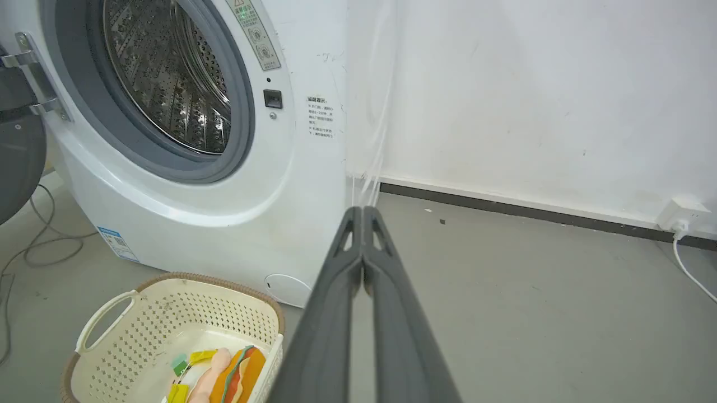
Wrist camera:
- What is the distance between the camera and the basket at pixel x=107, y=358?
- 0.446 metres
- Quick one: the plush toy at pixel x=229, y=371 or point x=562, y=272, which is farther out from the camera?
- point x=562, y=272
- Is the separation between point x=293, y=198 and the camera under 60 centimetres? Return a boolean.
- true
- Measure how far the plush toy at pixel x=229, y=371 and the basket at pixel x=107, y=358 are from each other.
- 0.215 metres
